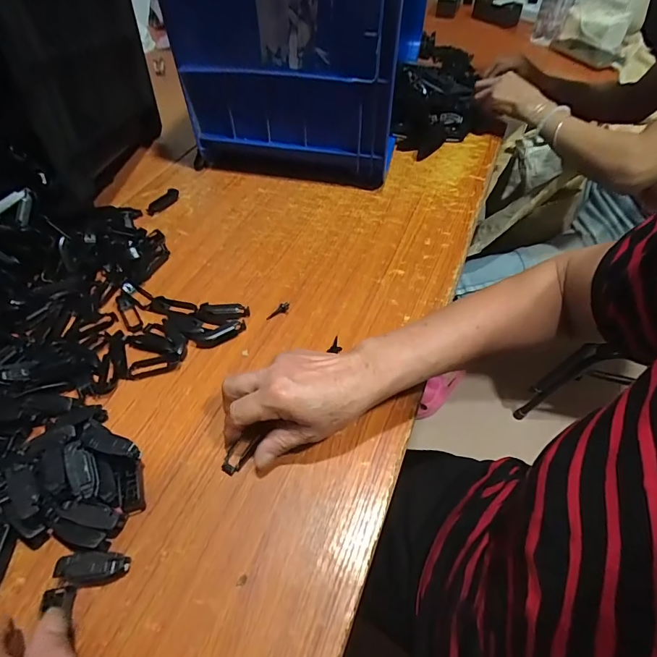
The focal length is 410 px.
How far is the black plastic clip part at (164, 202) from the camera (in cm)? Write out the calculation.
Edge pixels: (147, 214), (178, 190)
Real size ≈ 5.9 cm
Apparent size = √((178 - 147)² + (214 - 190)²) = 39 px
Depth = focal length × real size / apparent size = 410 × 5.9 / 39 = 62.0 cm
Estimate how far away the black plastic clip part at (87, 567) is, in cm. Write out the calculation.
Edge pixels: (54, 569), (130, 569)
Real size ≈ 5.7 cm
Apparent size = 130 - 54 = 76 px
Depth = focal length × real size / apparent size = 410 × 5.7 / 76 = 30.8 cm
